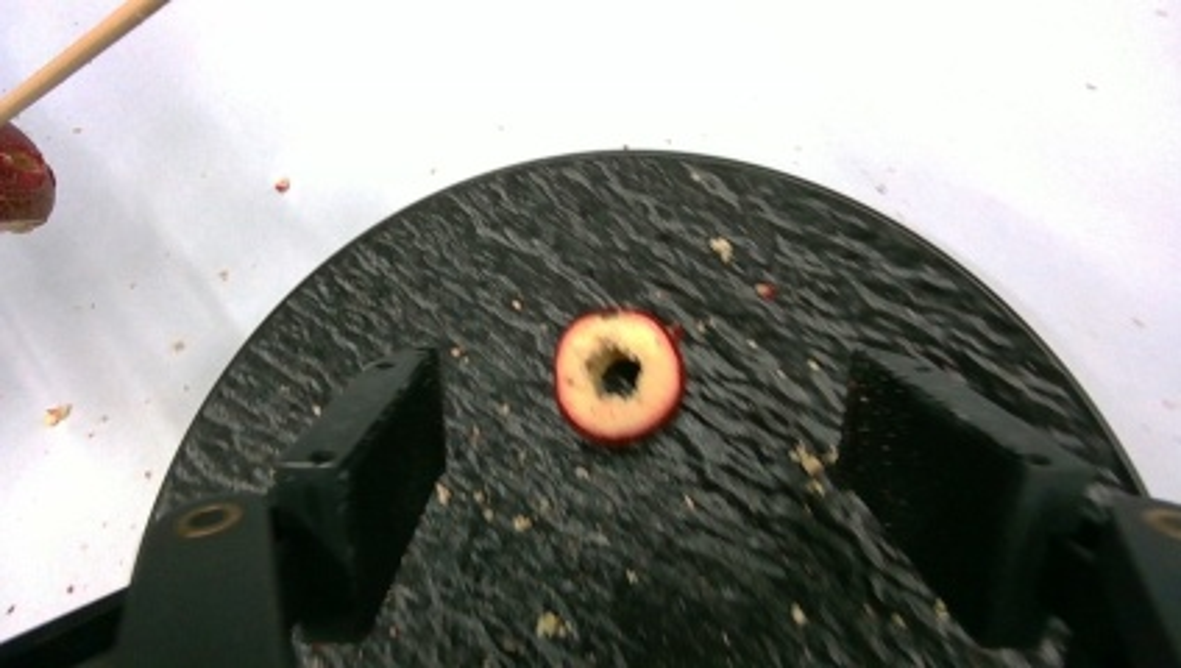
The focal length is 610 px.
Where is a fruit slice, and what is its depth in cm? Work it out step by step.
Location: (616, 360)
Edge pixels: (619, 310), (619, 443)
Apparent size = 443 - 310 = 133 px
Physical size ~ 2.8 cm
Distance = focal length * physical size / apparent size = 610 * 2.8 / 133 = 12.8 cm
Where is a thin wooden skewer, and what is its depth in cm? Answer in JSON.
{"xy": [87, 48], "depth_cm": 20.8}
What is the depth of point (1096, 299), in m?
0.143
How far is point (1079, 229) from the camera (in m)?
0.148
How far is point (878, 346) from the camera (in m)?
0.131
